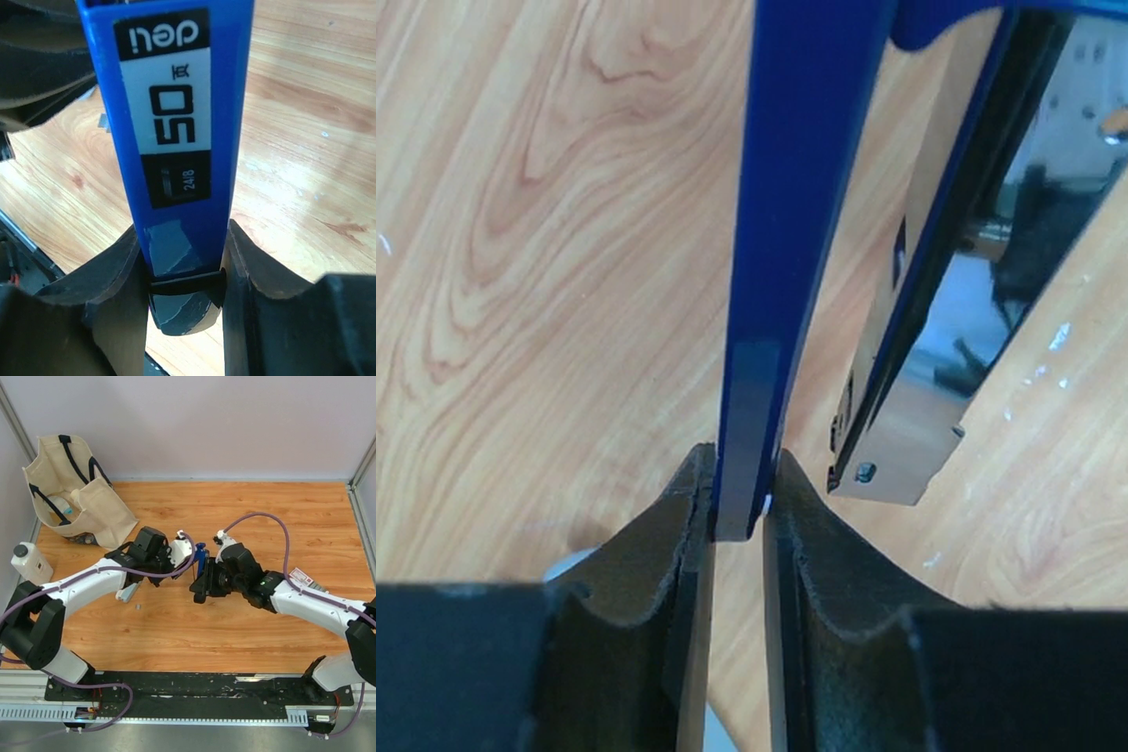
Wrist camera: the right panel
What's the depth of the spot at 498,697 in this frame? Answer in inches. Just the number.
1.2
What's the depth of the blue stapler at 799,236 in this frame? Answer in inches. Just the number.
2.6
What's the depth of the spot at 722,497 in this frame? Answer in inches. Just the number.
4.3
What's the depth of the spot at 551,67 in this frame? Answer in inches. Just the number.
8.2
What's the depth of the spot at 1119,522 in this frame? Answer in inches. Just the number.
8.0
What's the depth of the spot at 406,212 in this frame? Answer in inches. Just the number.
8.9
